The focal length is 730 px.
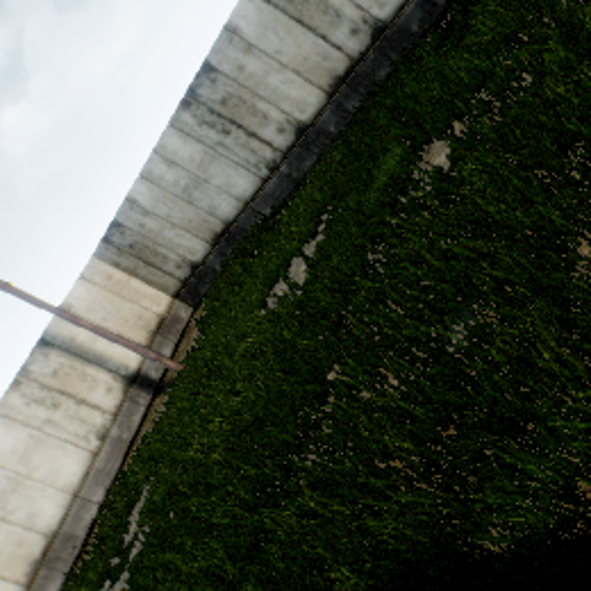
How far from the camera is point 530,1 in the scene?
31.5 ft

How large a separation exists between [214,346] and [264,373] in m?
5.06

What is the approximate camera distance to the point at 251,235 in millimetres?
20594

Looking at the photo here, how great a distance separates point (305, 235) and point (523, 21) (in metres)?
7.04

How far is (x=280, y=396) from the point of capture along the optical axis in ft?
35.9

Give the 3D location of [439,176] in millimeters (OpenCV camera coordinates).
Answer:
(1984, -1635, 9652)

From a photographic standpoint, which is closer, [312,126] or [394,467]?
[394,467]

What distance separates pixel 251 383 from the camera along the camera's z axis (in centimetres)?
1283

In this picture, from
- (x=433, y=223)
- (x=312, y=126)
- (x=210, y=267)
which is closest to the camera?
(x=433, y=223)

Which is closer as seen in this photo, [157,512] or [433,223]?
[433,223]

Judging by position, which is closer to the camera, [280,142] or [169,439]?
[169,439]

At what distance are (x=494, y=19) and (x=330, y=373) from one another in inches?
218

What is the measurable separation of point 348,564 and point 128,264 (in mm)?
19885

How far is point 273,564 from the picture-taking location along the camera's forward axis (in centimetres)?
829

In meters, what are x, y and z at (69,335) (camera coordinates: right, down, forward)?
(-6.60, 1.09, 23.62)

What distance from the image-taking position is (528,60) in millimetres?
8371

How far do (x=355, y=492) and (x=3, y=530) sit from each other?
15792mm

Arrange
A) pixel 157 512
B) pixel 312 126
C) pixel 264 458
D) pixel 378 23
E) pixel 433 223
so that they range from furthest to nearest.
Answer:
pixel 312 126, pixel 378 23, pixel 157 512, pixel 264 458, pixel 433 223

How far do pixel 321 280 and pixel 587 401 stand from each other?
307 inches

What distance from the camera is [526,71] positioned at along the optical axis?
346 inches

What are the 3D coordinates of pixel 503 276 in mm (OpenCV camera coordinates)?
(1841, -171, 6209)

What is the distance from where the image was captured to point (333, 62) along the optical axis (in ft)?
54.6

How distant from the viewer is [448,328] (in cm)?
726
